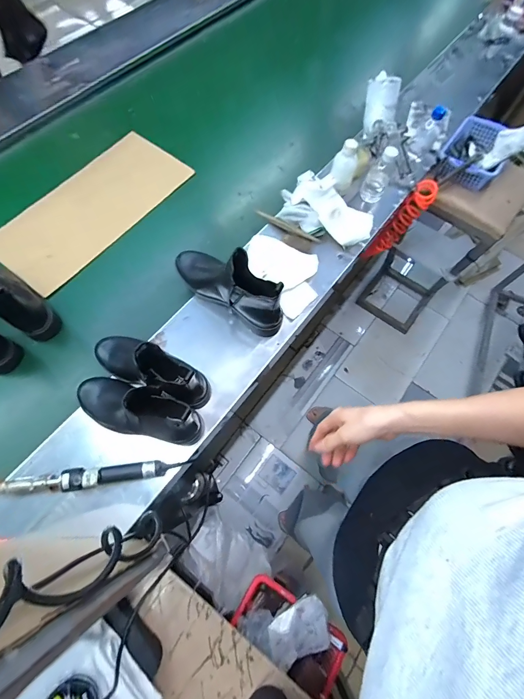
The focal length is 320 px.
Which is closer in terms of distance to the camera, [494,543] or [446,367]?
[494,543]

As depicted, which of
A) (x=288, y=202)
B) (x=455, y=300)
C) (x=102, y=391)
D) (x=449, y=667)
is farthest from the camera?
(x=455, y=300)

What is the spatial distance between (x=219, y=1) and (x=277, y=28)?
25.6 cm

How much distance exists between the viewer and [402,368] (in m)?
1.539

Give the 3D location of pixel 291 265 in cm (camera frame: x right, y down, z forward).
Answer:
(6.8, -19.6, 74.4)

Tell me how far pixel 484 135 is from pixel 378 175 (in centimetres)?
49.7

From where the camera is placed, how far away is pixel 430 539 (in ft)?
0.769

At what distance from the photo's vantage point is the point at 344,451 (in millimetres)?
493

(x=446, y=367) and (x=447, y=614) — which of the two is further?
(x=446, y=367)

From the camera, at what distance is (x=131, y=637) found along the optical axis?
509 millimetres

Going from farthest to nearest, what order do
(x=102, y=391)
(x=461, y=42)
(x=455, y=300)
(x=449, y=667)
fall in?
(x=455, y=300) > (x=461, y=42) > (x=102, y=391) > (x=449, y=667)

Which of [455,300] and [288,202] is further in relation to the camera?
[455,300]

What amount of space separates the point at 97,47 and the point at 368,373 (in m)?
1.685

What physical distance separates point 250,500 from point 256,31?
1.895 m

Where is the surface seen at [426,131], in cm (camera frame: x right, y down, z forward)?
(45.7, -60.7, 89.0)

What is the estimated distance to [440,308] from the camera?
165.3cm

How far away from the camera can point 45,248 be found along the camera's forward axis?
796 millimetres

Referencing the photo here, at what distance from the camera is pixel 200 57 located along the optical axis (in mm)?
1174

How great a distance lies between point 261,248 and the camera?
0.762 meters

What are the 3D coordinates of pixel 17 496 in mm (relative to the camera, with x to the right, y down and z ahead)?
(-425, 256, 556)

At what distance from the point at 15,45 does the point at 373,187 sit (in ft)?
5.184

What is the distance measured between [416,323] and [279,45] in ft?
4.649

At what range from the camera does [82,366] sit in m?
0.766
